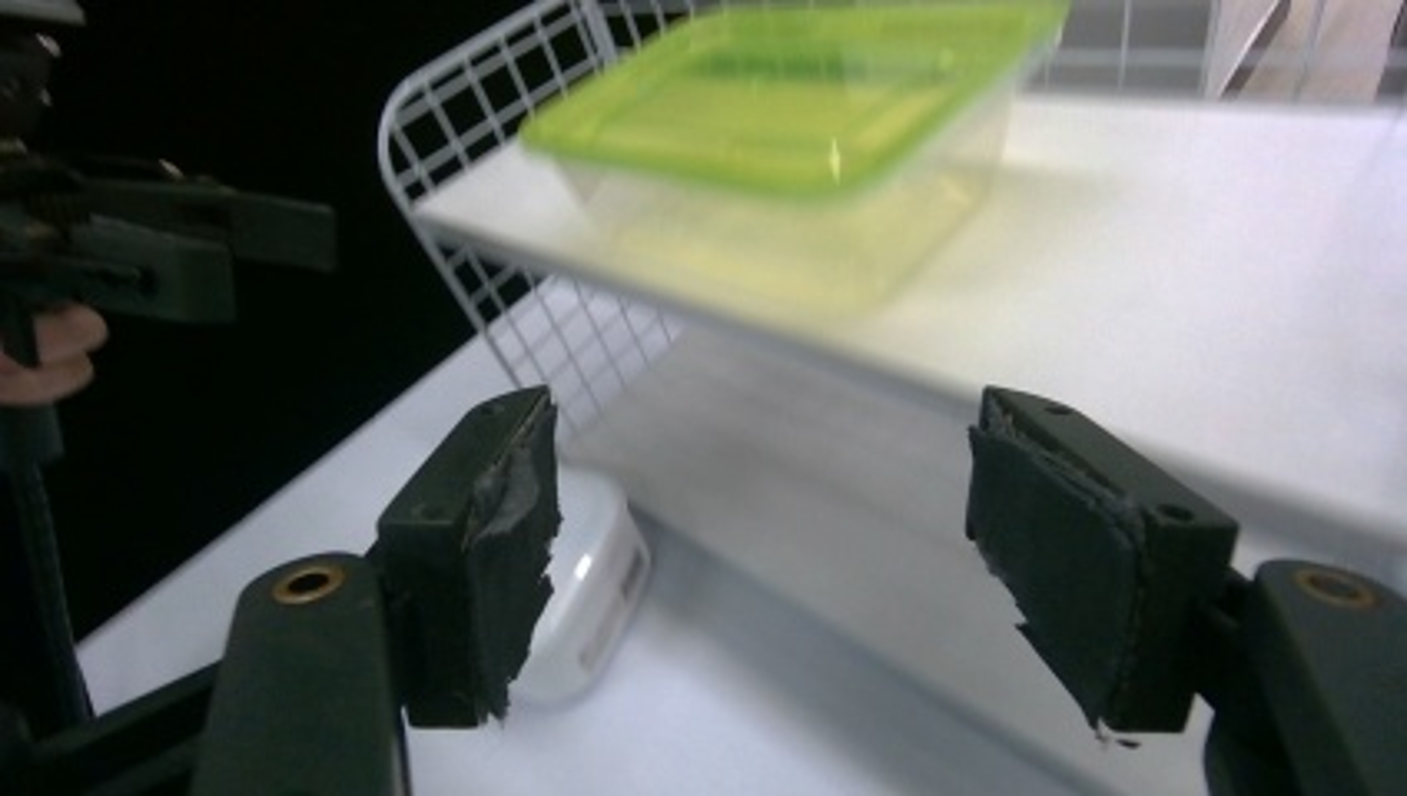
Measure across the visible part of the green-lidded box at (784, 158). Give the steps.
True span ≈ 14.5 cm
Edge pixels: (559, 164), (1000, 153)
Span in the image = √((1000 - 559)² + (164 - 153)²) = 441 px
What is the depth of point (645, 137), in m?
0.224
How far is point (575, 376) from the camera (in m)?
0.560
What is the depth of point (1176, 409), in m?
0.156
